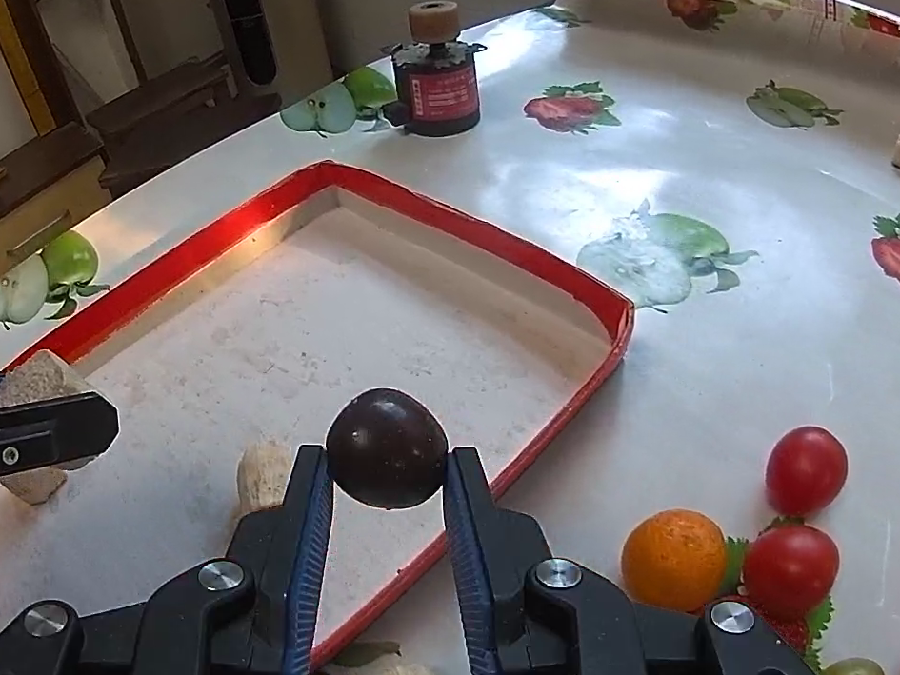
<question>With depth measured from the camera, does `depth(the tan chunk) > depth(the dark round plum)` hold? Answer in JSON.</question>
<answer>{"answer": "yes"}</answer>
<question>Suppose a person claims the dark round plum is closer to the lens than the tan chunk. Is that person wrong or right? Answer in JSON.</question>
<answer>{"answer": "right"}</answer>
